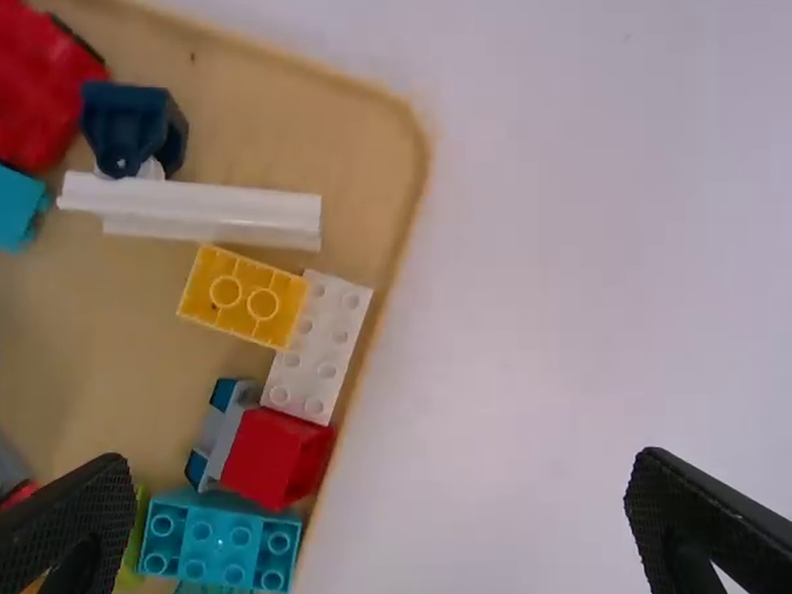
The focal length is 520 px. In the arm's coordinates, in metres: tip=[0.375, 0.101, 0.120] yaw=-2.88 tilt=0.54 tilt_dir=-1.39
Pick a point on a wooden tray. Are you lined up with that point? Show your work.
Wooden tray: pixel (357, 156)
Where the gripper would land: (367, 393)
Gap right in the picture ~ -0.004 m
Gap up in the picture ~ 0.111 m
Picture right, in the arm's axes = (cos(yaw), sin(yaw)) = (cos(-2.88), sin(-2.88)) = (-0.966, -0.259)
Picture up, in the arm's axes = (-sin(yaw), cos(yaw)) = (0.259, -0.966)
Move = gap right * picture right + gap up * picture up = -0.004 * (-0.966, -0.259) + 0.111 * (0.259, -0.966) = (0.033, -0.106) m
New position = tip + move = (0.375, 0.101) + (0.033, -0.106) = (0.408, -0.005) m
Length of the move = sqrt(0.033**2 + (-0.106)**2) = 0.111 m
Lined up (within 0.02 m)? 0.111 >= 0.02, so no
